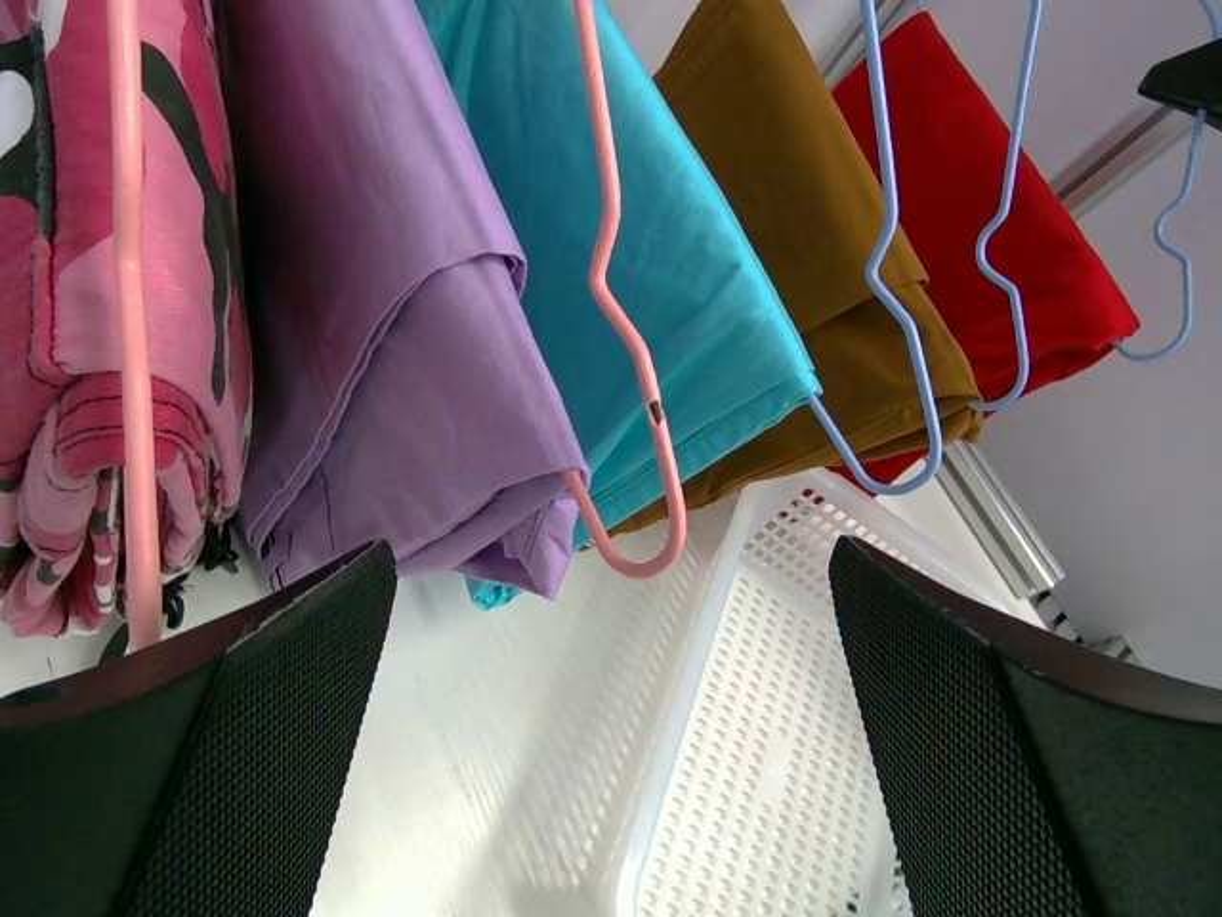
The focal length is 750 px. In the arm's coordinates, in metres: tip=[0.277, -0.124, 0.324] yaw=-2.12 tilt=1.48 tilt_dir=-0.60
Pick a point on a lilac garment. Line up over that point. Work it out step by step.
Lilac garment: pixel (413, 428)
Going straight down, the gripper lands at: (336, 805)
Error right in the image ≈ -0.029 m, ignoring height (the point only appears right of the landing spot because of the viewpoint)
Error up in the image ≈ 0.081 m
Image right, in the arm's axes = (cos(yaw), sin(yaw)) = (cos(-2.12), sin(-2.12)) = (-0.522, -0.853)
Image up, in the arm's axes = (-sin(yaw), cos(yaw)) = (0.853, -0.522)
Move = error right × image right + error up × image up = -0.029 × (-0.522, -0.853) + 0.081 × (0.853, -0.522) = (0.084, -0.018) m
Goal = tip + move = (0.277, -0.124) + (0.084, -0.018) = (0.361, -0.142) m
Distance to move = √(0.084² + (-0.018)²) = 0.086 m
Lined up before moving (within 0.02 m)? 0.086 ≥ 0.02, so no
